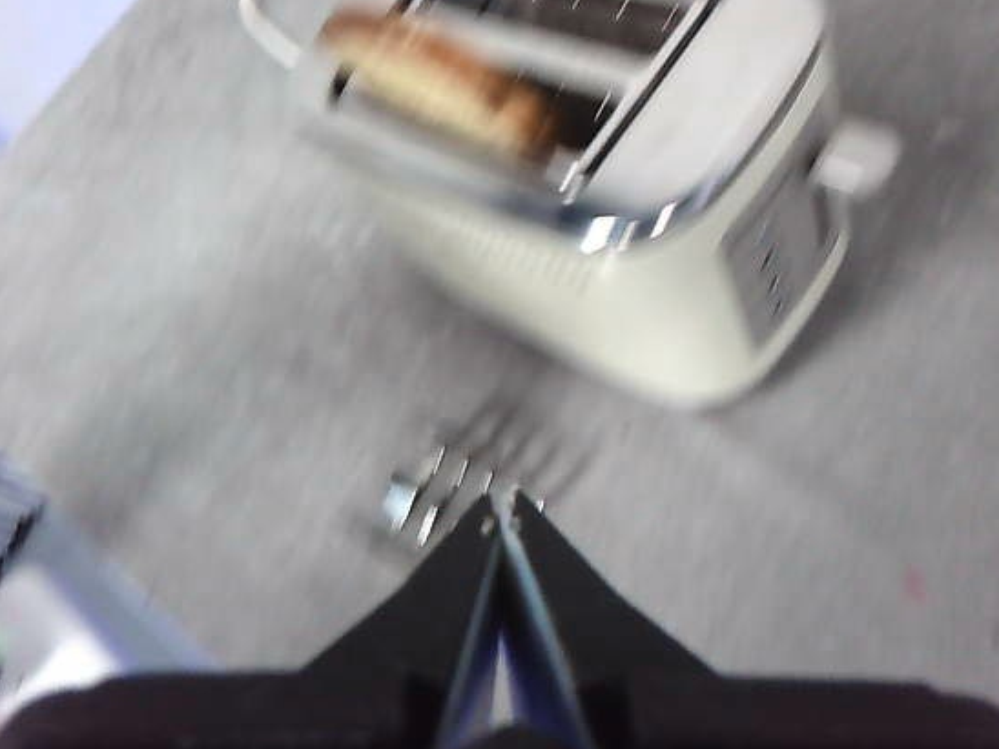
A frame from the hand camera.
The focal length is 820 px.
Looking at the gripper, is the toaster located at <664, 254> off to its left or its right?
Right, no doubt.

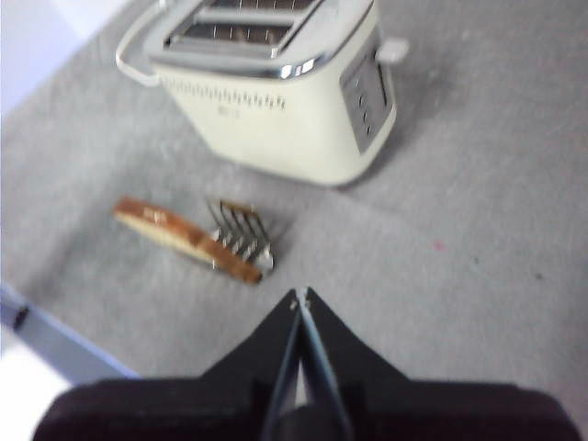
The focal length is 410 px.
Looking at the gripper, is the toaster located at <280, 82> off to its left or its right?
Left, no doubt.

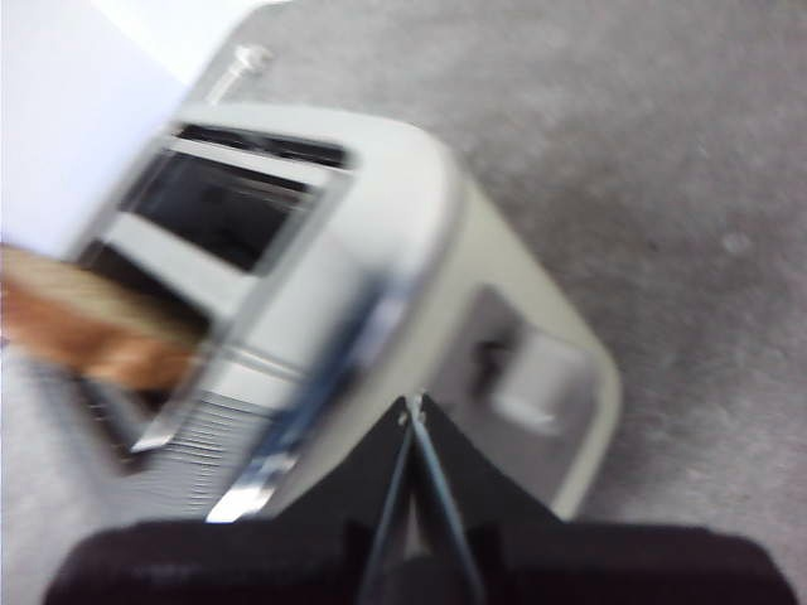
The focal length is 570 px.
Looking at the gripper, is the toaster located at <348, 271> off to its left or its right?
Left, no doubt.

